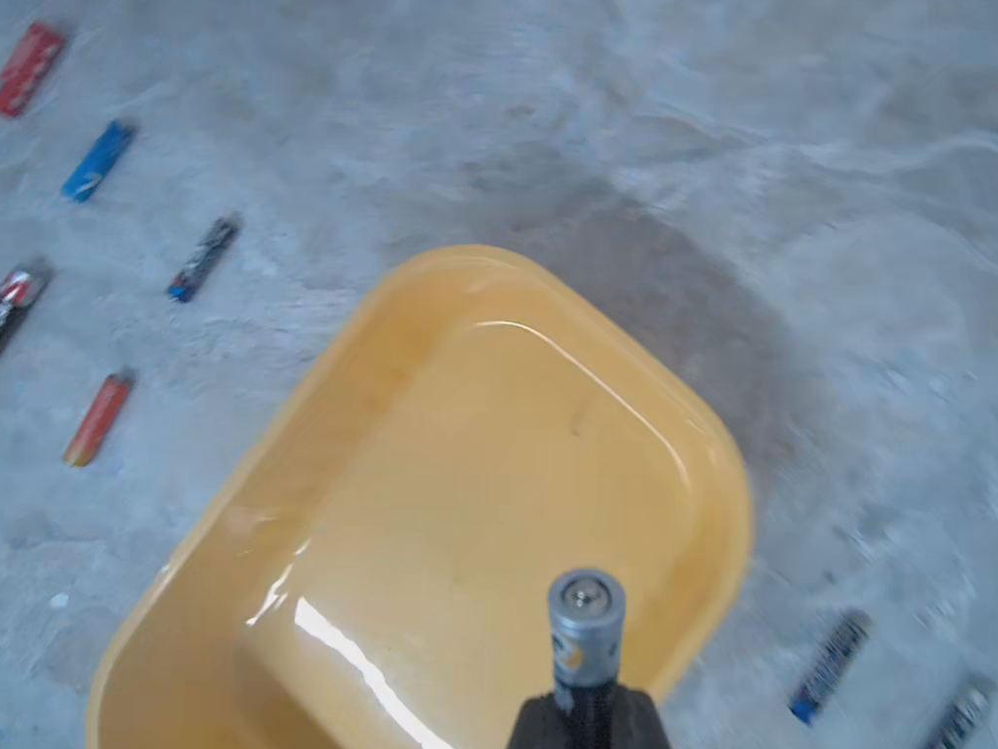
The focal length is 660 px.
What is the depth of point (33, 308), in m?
0.345
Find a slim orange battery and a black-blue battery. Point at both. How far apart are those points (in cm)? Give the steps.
Slim orange battery: pixel (114, 392), depth ≈ 32.5 cm
Black-blue battery: pixel (114, 138), depth ≈ 34.1 cm
Difference across the image ≈ 12.1 cm
Depth difference = 34.1 − 32.5 = 1.6 cm
Total distance = √(difference across the image² + depth difference²) = √(12.1² + 1.6²) = 12.2 cm
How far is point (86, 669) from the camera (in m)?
0.319
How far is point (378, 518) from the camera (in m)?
0.307
